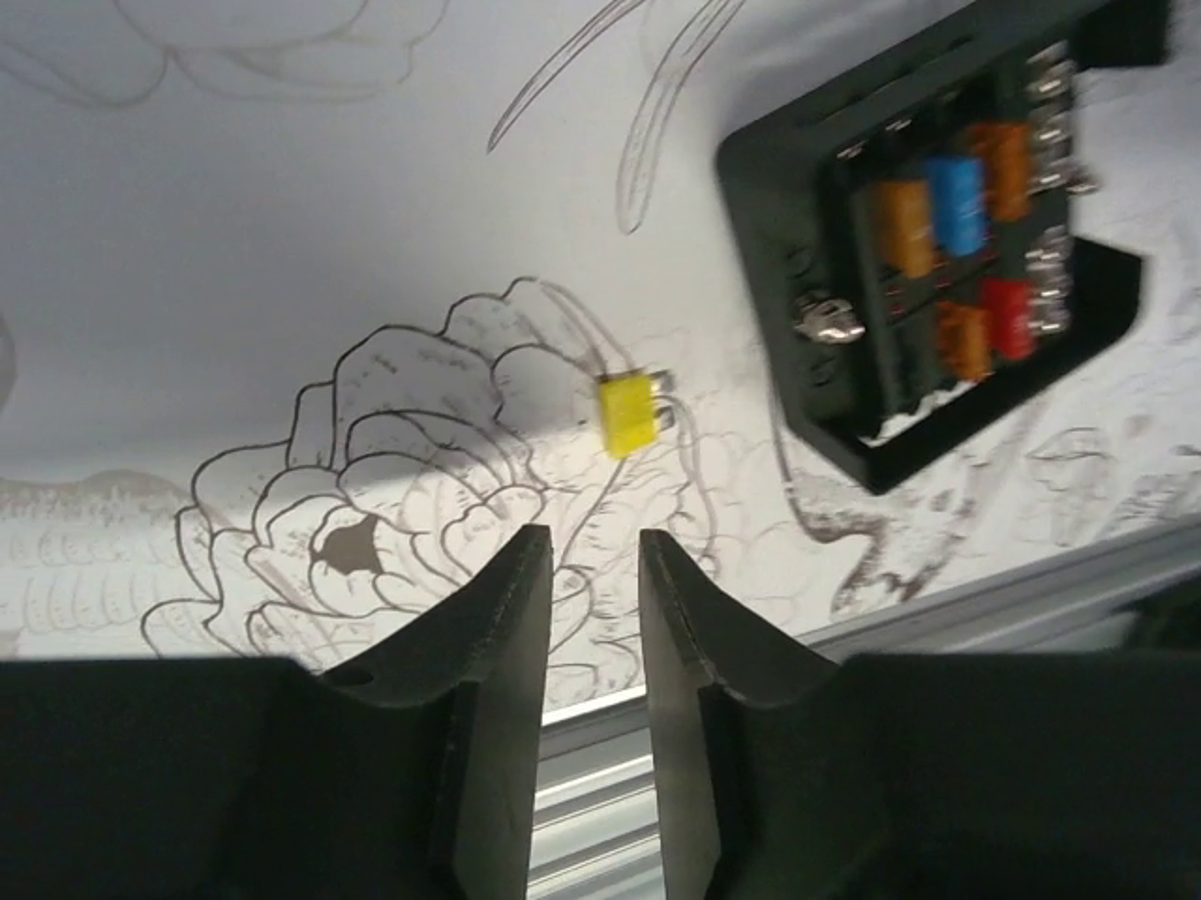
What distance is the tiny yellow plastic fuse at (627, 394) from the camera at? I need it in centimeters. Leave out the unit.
17.1
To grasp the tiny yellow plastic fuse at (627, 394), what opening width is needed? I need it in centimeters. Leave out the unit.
1.3
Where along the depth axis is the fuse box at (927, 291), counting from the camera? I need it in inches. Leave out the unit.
6.4
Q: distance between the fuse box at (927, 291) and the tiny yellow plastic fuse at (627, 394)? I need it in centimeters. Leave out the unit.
7.1
